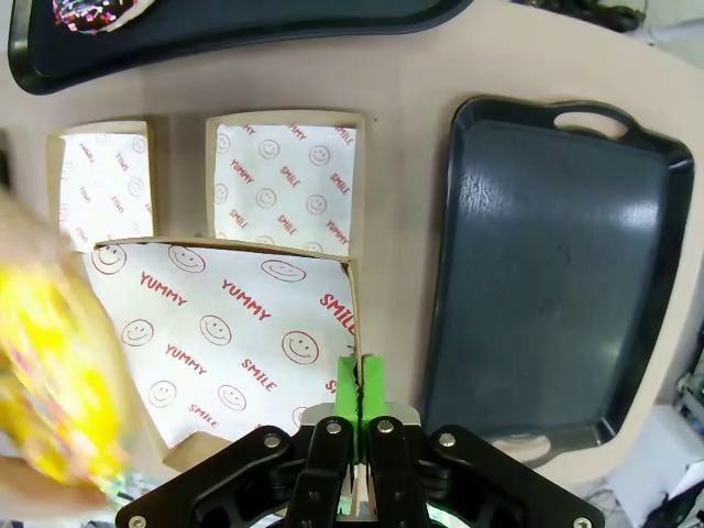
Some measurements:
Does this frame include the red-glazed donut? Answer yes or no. No.
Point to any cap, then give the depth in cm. No cap in view.
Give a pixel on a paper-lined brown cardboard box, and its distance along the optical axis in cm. [220, 341], 16.9 cm
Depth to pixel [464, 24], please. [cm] 29.8 cm.
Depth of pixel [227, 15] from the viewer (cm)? 29.0 cm.
